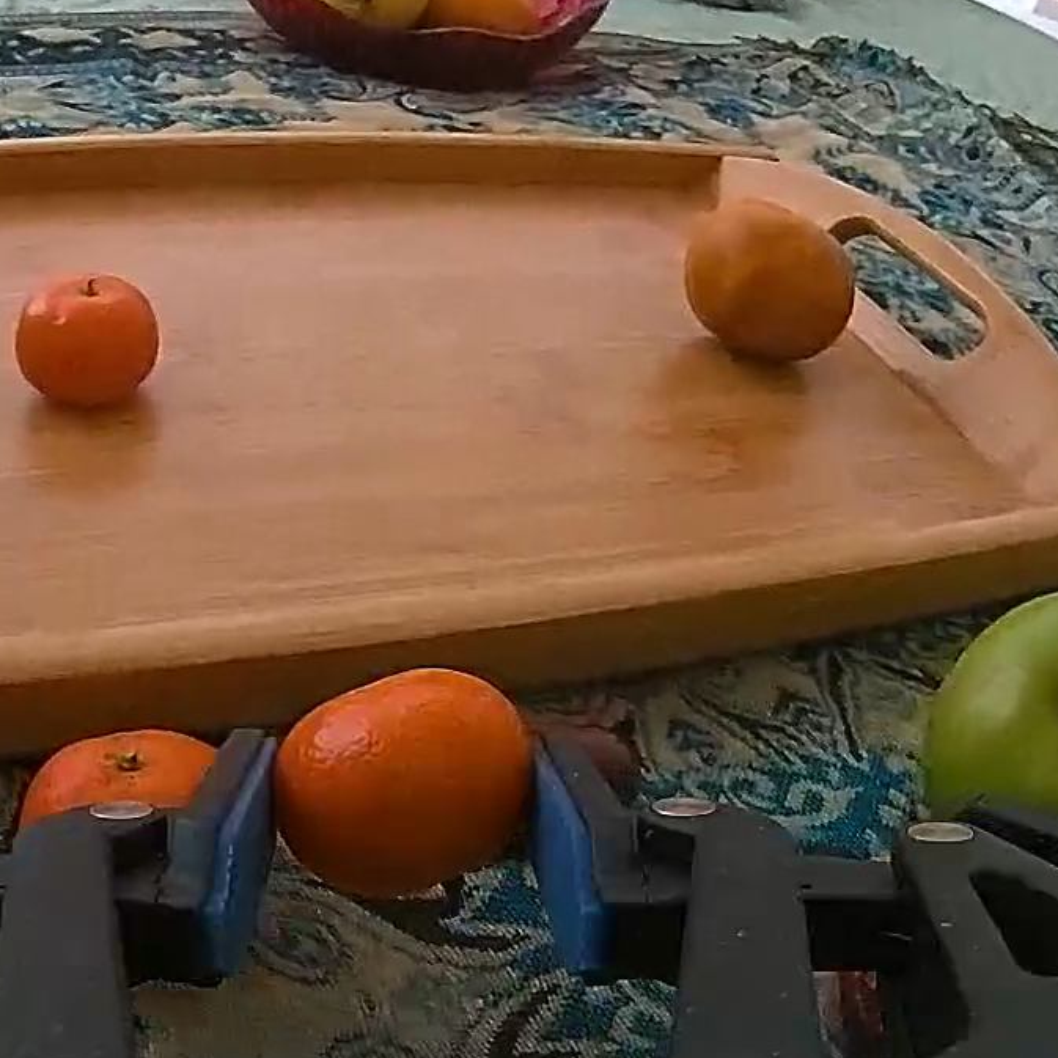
Prompt: Suppose the lens is sharp at the distance of the small mandarin @ (87,335). Is the orange mandarin @ (401,775) blurry from being behind the focus or in front of the focus?
[a] in front of the focus
[b] behind the focus
Response: a

Prompt: Sweeping your eyes across the image from right to left, which do you reach first, the small mandarin @ (87,335) or the orange mandarin @ (401,775)?
[a] the orange mandarin
[b] the small mandarin
Response: a

Prompt: If x-coordinates increased from the right edge toward the left edge, would the orange mandarin @ (401,775) have a higher x-coordinate than the small mandarin @ (87,335)?
[a] yes
[b] no
Response: b

